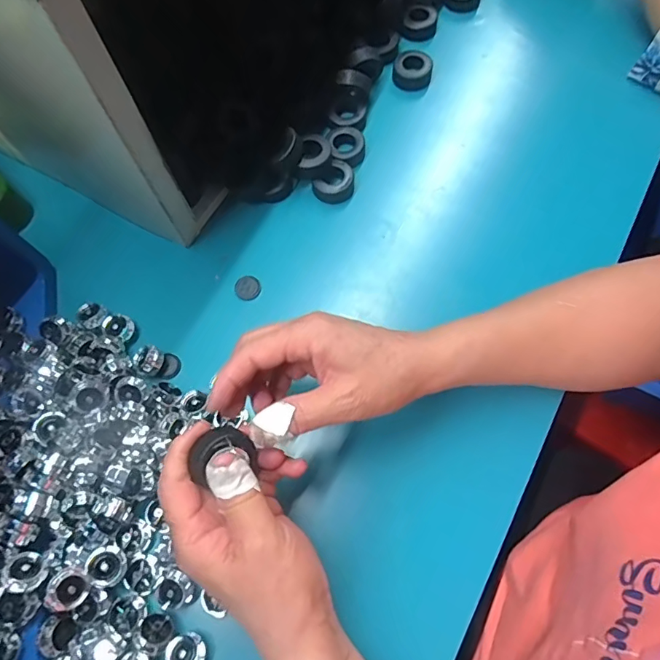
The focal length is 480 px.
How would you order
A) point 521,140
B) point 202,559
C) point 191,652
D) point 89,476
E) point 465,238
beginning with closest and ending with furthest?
point 202,559, point 191,652, point 89,476, point 465,238, point 521,140

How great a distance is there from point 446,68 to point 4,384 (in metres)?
0.483

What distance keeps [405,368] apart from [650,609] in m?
0.162

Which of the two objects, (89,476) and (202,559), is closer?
(202,559)

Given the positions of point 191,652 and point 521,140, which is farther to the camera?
point 521,140

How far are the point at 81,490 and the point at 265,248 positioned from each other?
23.7 cm

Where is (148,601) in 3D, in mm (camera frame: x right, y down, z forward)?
(-122, 182, 313)

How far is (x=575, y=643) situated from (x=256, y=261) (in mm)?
343

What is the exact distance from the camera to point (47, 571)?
0.305m

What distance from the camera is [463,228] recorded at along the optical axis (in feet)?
1.415

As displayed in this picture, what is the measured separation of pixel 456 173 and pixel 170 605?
0.413 metres

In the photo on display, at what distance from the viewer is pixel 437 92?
0.483 metres

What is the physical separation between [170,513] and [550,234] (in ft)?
1.241

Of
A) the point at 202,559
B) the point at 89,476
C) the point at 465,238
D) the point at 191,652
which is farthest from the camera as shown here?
the point at 465,238

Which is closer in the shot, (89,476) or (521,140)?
(89,476)

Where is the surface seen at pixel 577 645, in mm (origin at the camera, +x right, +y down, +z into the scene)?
(133, 170, 252)

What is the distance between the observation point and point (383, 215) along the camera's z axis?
0.432 meters

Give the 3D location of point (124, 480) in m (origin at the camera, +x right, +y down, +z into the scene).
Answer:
(-0.141, 0.103, 0.323)

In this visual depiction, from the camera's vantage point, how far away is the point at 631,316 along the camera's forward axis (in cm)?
31.1

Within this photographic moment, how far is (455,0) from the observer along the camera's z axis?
52.4cm

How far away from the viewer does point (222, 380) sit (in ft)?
0.927

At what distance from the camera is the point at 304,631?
0.243 metres

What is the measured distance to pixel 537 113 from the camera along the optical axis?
0.486m
